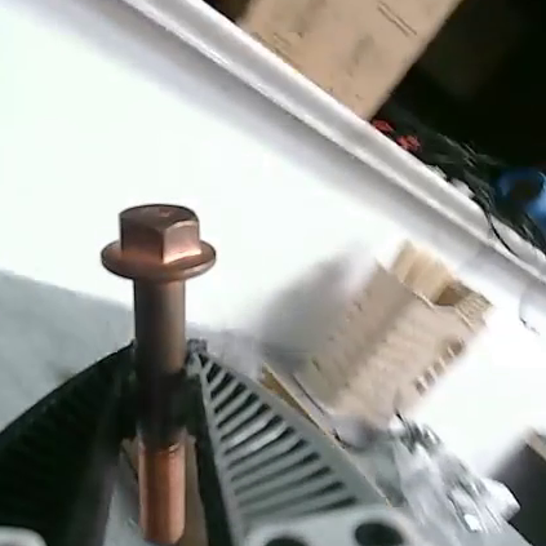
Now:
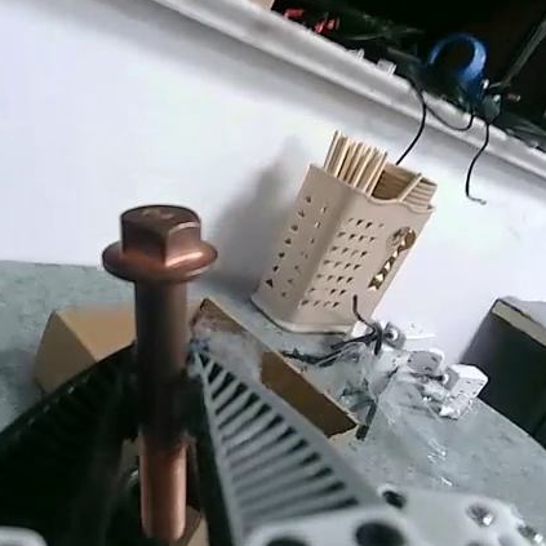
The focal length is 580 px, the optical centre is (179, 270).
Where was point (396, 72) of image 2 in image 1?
[470, 196]
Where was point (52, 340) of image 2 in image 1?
hidden
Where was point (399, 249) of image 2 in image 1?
[446, 356]
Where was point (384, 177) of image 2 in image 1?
[443, 287]
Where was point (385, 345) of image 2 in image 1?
[418, 444]
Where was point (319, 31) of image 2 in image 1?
[405, 147]
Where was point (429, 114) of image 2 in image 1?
[495, 238]
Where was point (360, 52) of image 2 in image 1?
[439, 171]
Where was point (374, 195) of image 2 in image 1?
[432, 301]
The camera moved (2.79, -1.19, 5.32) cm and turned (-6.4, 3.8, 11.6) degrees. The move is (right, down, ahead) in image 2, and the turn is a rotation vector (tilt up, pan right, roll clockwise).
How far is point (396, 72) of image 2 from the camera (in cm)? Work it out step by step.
Match in image 1: (470, 196)
Lens distortion: small
Corrected for the turn = (470, 196) rotated by (6.4, -3.8, -11.6) degrees = (403, 79)
Shift in x = 403 − 396 = 7 px, too small to triangulate
Depth ≈ 69.5 cm
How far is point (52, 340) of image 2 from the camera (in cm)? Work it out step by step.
Match in image 1: hidden, so can't triangulate
Depth ≈ 35.5 cm
